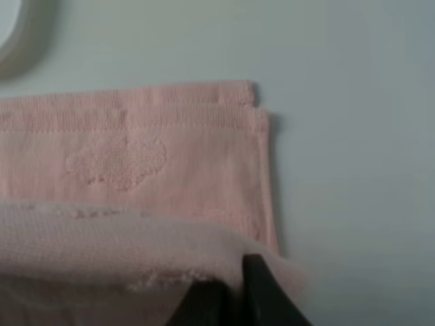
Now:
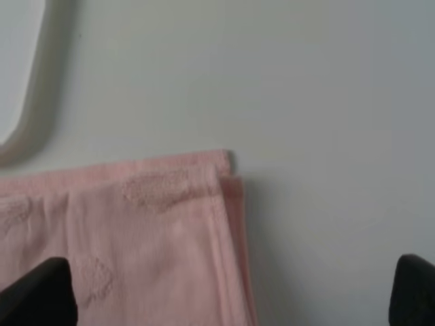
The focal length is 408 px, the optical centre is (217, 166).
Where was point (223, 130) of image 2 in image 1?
[225, 46]
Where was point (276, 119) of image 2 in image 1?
[284, 34]
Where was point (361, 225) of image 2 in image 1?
[376, 145]
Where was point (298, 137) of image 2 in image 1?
[308, 54]
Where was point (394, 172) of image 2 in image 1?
[413, 90]
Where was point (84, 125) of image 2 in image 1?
[72, 40]
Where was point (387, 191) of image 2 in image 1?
[405, 110]
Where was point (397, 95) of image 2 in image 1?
[417, 11]
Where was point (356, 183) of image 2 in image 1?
[371, 102]
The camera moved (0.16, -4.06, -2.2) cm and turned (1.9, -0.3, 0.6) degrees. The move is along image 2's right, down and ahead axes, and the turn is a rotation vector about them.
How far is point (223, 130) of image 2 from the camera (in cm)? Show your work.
Same point in image 1: (225, 46)
Lens distortion: small
With the camera's turn undone = (225, 46) rotated by (-1.9, 0.3, -0.6) degrees = (226, 60)
Parallax in y = 60 - 130 = -70 px
Pixels from centre = 60 - 166 = -106 px
Depth = (focal length * move down - pixels from centre * move ahead) / parallax = (408 * (-4.06) - (-106) * (-2.2)) / (-70) = (-1656.48 - 233.2) / (-70) = -1889.68 / (-70) = 27.0 cm
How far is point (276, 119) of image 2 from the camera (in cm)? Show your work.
Same point in image 1: (284, 34)
Lens distortion: small
With the camera's turn undone = (284, 34) rotated by (-1.9, 0.3, -0.6) degrees = (284, 48)
Parallax in y = 48 - 119 = -71 px
Pixels from centre = 48 - 166 = -118 px
Depth = (focal length * move down - pixels from centre * move ahead) / parallax = (408 * (-4.06) - (-118) * (-2.2)) / (-71) = (-1656.48 - 259.6) / (-71) = -1916.08 / (-71) = 27.0 cm
